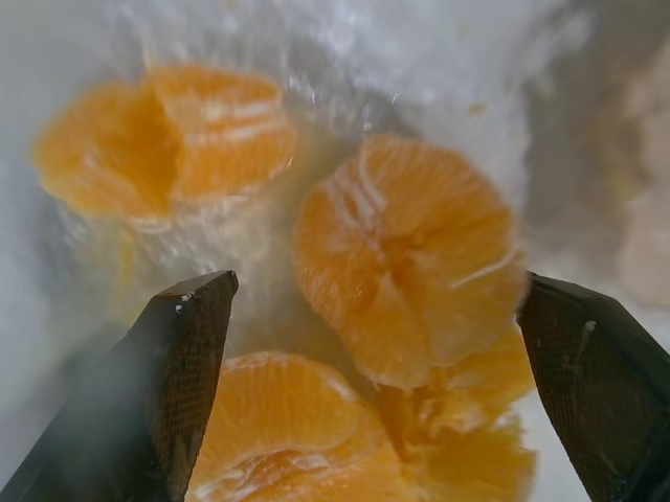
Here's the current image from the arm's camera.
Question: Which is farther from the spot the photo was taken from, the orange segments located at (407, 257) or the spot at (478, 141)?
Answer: spot at (478, 141)

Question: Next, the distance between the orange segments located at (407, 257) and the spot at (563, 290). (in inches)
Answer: 1.3

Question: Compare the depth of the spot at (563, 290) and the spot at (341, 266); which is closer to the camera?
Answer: spot at (563, 290)

